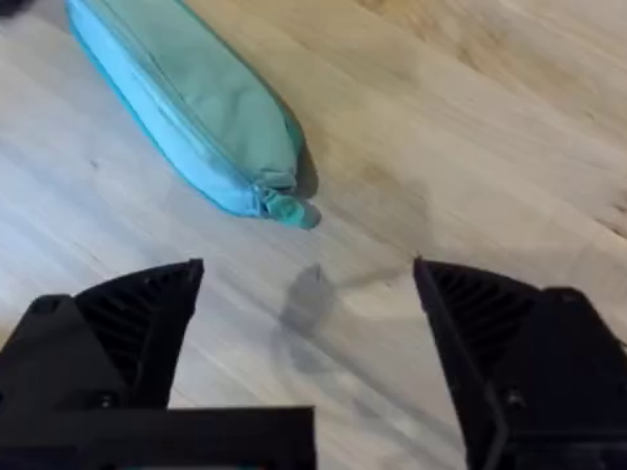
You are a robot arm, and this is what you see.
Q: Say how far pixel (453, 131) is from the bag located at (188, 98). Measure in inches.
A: 7.1
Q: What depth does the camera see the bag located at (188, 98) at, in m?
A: 0.277
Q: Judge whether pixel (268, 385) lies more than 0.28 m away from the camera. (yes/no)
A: yes
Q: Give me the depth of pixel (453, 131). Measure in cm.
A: 33.3
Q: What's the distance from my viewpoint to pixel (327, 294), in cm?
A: 34.9
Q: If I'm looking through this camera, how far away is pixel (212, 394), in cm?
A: 36.4
